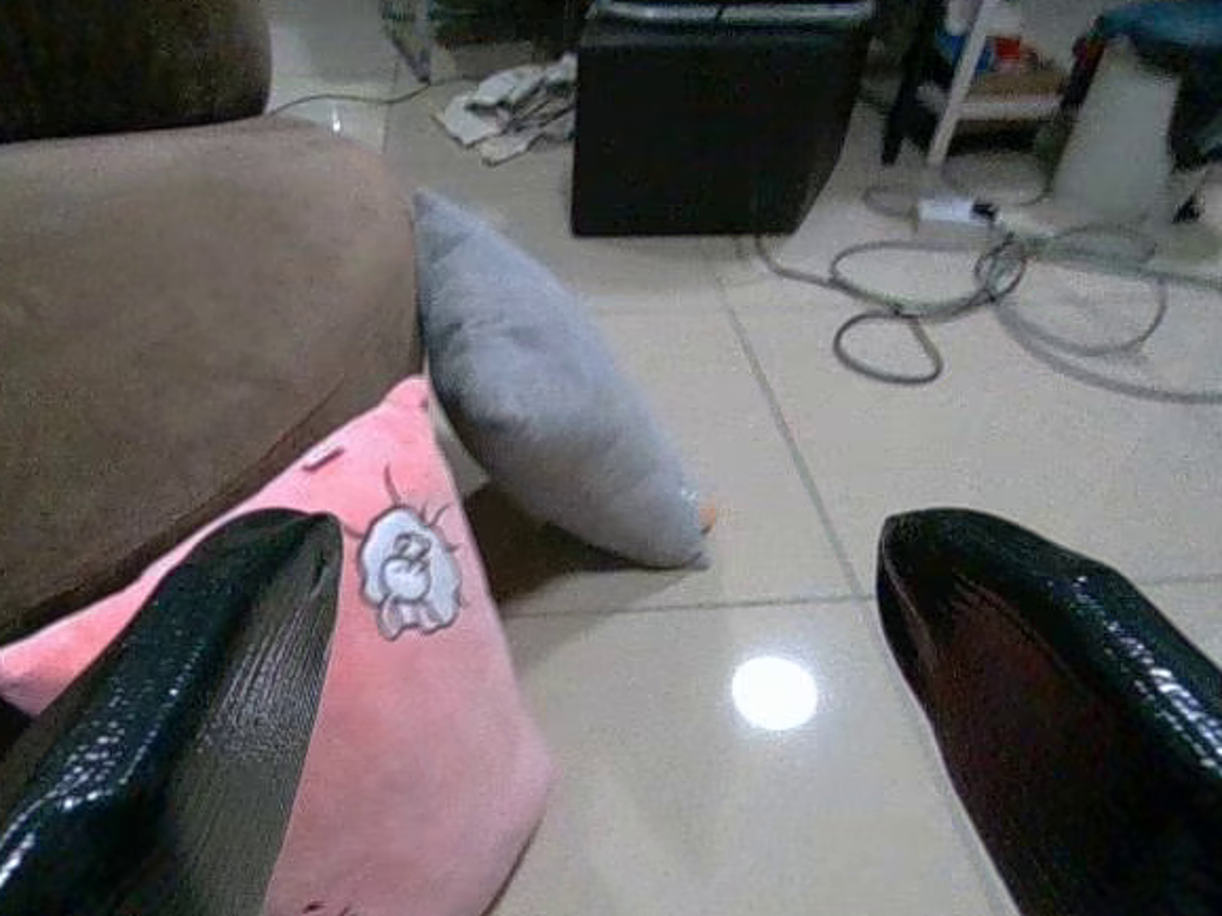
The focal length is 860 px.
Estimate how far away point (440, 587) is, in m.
0.517
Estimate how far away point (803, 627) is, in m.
0.837
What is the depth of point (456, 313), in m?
0.668
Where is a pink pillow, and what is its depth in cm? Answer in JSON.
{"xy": [427, 771], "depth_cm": 51.4}
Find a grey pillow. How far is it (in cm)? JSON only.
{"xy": [539, 402], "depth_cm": 64.0}
